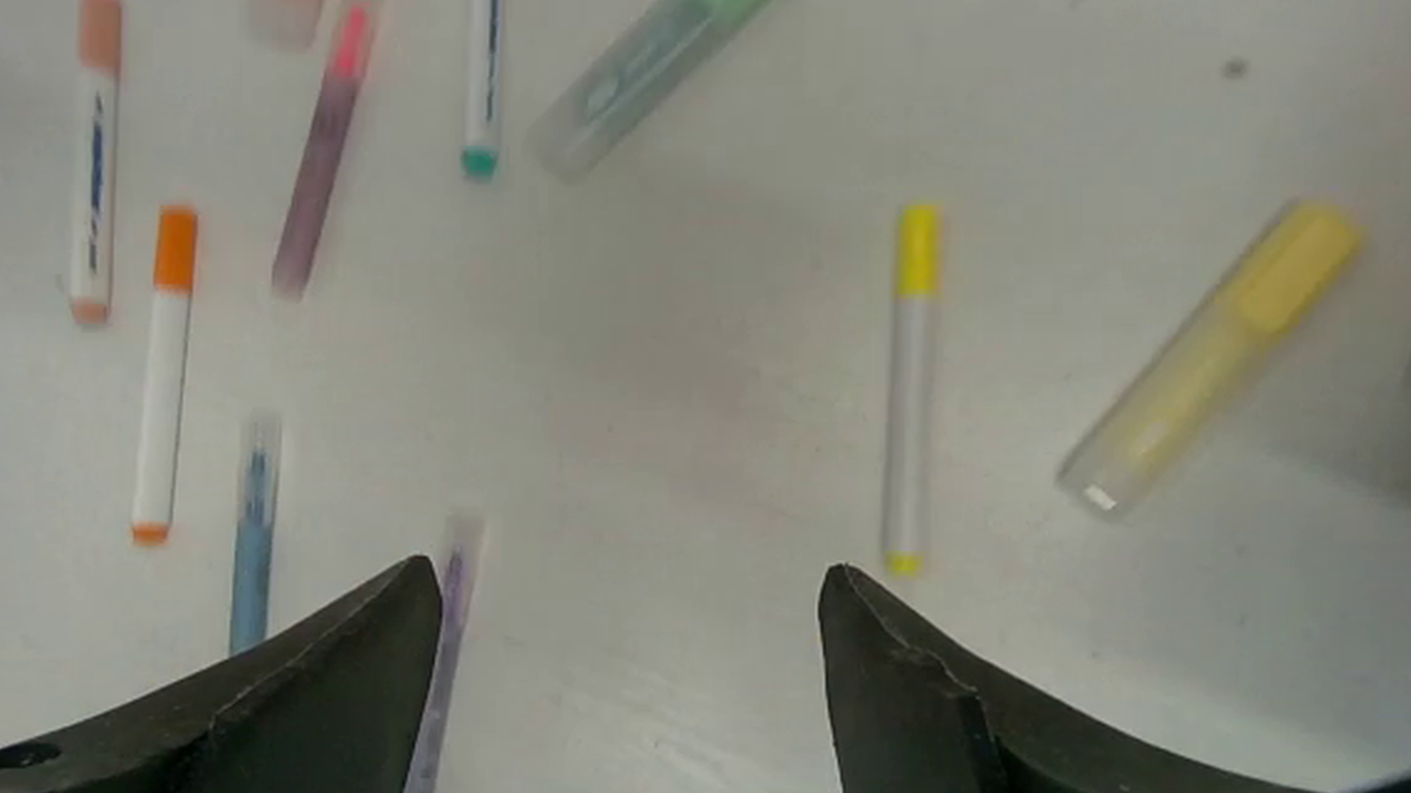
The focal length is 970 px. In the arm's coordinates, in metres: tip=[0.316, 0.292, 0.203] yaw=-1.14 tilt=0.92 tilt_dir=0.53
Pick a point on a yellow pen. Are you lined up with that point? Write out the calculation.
Yellow pen: at (913, 386)
Going straight down, the gripper lands at: (721, 541)
Error right in the picture: about 0.064 m
Error up in the picture: about 0.053 m
Picture right, in the arm's axes = (cos(yaw), sin(yaw)) = (cos(-1.14), sin(-1.14)) = (0.418, -0.909)
Picture up, in the arm's axes = (-sin(yaw), cos(yaw)) = (0.909, 0.418)
Move = error right * picture right + error up * picture up = 0.064 * (0.418, -0.909) + 0.053 * (0.909, 0.418) = (0.075, -0.036) m
Goal = tip + move = (0.316, 0.292) + (0.075, -0.036) = (0.391, 0.256) m
Length of the move = sqrt(0.075^2 + (-0.036)^2) = 0.083 m
Lined up (within 0.02 m)? 0.083 >= 0.02, so no
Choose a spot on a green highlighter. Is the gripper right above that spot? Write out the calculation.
Green highlighter: at (675, 33)
Going straight down, the gripper lands at: (721, 541)
Error right in the picture: about -0.015 m
Error up in the picture: about 0.171 m
Picture right, in the arm's axes = (cos(yaw), sin(yaw)) = (cos(-1.14), sin(-1.14)) = (0.418, -0.909)
Picture up, in the arm's axes = (-sin(yaw), cos(yaw)) = (0.909, 0.418)
Move = error right * picture right + error up * picture up = -0.015 * (0.418, -0.909) + 0.171 * (0.909, 0.418) = (0.149, 0.085) m
Goal = tip + move = (0.316, 0.292) + (0.149, 0.085) = (0.465, 0.377) m
Length of the move = sqrt(0.149^2 + 0.085^2) = 0.172 m
Lined up (within 0.02 m)? 0.172 >= 0.02, so no
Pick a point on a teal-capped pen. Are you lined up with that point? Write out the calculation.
Teal-capped pen: at (485, 20)
Going straight down, the gripper lands at: (721, 541)
Error right in the picture: about -0.082 m
Error up in the picture: about 0.181 m
Picture right, in the arm's axes = (cos(yaw), sin(yaw)) = (cos(-1.14), sin(-1.14)) = (0.418, -0.909)
Picture up, in the arm's axes = (-sin(yaw), cos(yaw)) = (0.909, 0.418)
Move = error right * picture right + error up * picture up = -0.082 * (0.418, -0.909) + 0.181 * (0.909, 0.418) = (0.130, 0.150) m
Goal = tip + move = (0.316, 0.292) + (0.130, 0.150) = (0.446, 0.442) m
Length of the move = sqrt(0.130^2 + 0.150^2) = 0.198 m
Lined up (within 0.02 m)? 0.198 >= 0.02, so no
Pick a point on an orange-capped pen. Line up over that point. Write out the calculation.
Orange-capped pen: at (164, 374)
Going straight down, the gripper lands at: (721, 541)
Error right in the picture: about -0.204 m
Error up in the picture: about 0.059 m
Picture right, in the arm's axes = (cos(yaw), sin(yaw)) = (cos(-1.14), sin(-1.14)) = (0.418, -0.909)
Picture up, in the arm's axes = (-sin(yaw), cos(yaw)) = (0.909, 0.418)
Move = error right * picture right + error up * picture up = -0.204 * (0.418, -0.909) + 0.059 * (0.909, 0.418) = (-0.032, 0.210) m
Goal = tip + move = (0.316, 0.292) + (-0.032, 0.210) = (0.284, 0.502) m
Length of the move = sqrt((-0.032)^2 + 0.210^2) = 0.212 m
Lined up to begin with (within 0.02 m)? 0.212 >= 0.02, so no
